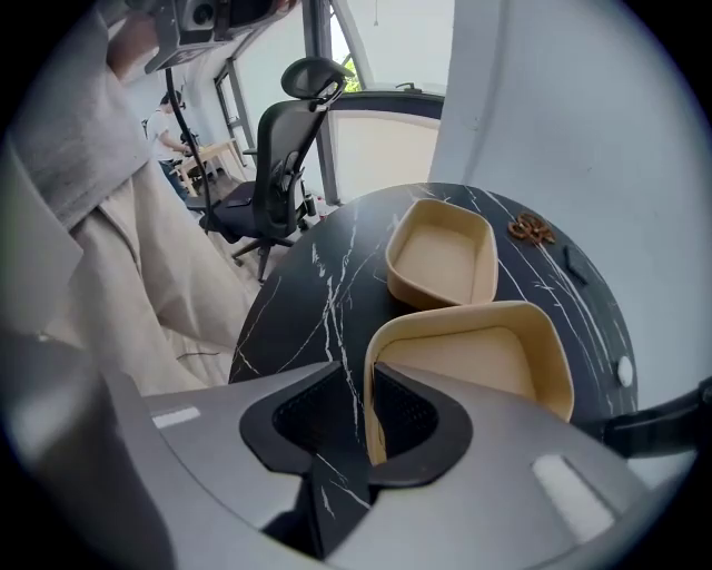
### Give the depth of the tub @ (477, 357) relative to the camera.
12.8 centimetres.

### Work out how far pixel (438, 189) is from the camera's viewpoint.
35.4 centimetres.

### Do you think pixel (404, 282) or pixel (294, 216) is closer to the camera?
Pixel (404, 282).

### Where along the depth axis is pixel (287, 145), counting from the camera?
58.4 centimetres.

